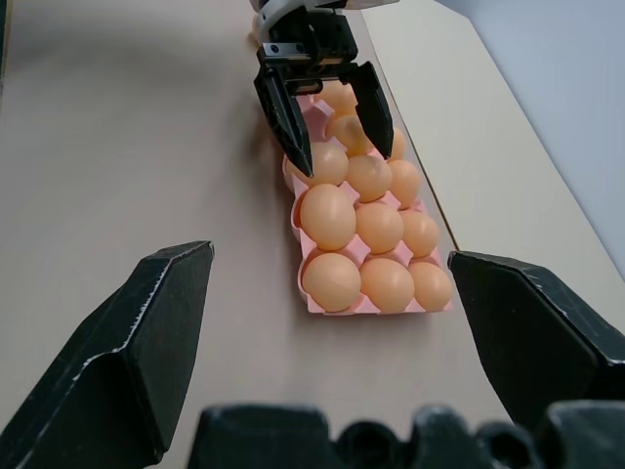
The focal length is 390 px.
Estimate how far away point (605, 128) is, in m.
0.585
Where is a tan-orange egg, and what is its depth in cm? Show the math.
Pixel: (387, 280)
Edges: (387, 259), (387, 313)
Apparent size = 313 - 259 = 54 px
Actual size: about 3.7 cm
Distance from the camera = focal length * actual size / apparent size = 390 * 3.7 / 54 = 26.7 cm
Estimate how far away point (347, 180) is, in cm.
30.0
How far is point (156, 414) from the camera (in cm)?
6.4
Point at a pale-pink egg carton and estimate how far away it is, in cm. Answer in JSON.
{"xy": [317, 112], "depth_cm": 32.7}
